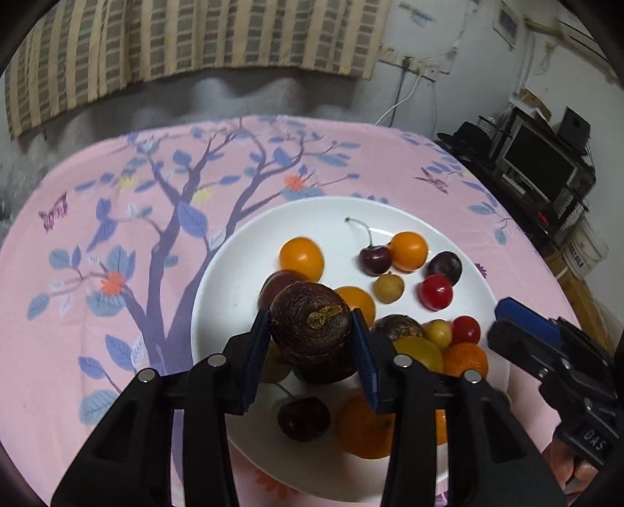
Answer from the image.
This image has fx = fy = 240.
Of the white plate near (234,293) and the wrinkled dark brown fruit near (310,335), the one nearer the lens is the wrinkled dark brown fruit.
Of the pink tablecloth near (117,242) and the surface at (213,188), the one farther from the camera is the surface at (213,188).
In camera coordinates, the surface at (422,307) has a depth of 199 mm.
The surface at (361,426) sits 99 mm from the camera.
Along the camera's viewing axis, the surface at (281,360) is 133 mm out.
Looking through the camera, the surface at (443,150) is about 483 mm away.
